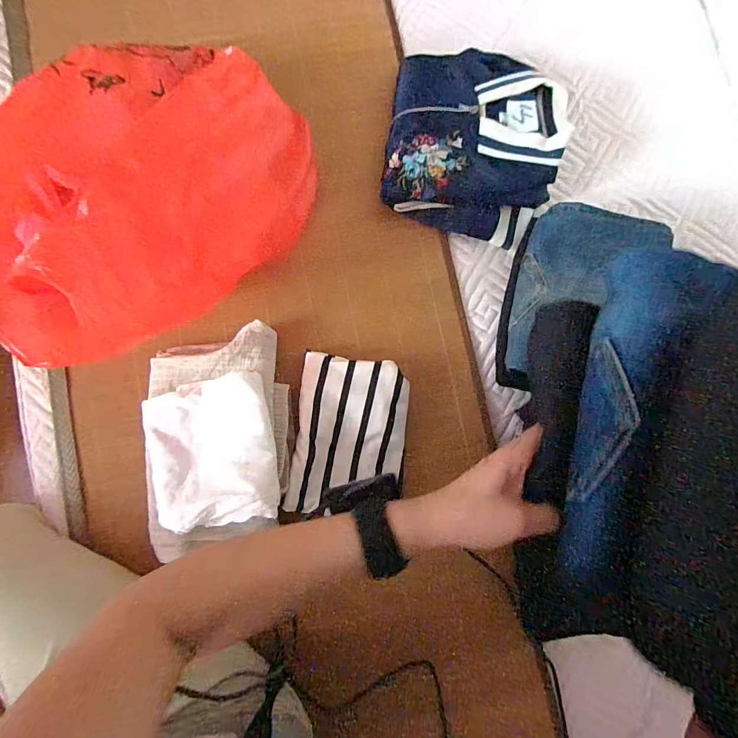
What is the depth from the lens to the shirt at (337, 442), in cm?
54.7
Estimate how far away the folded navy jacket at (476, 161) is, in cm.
60.9
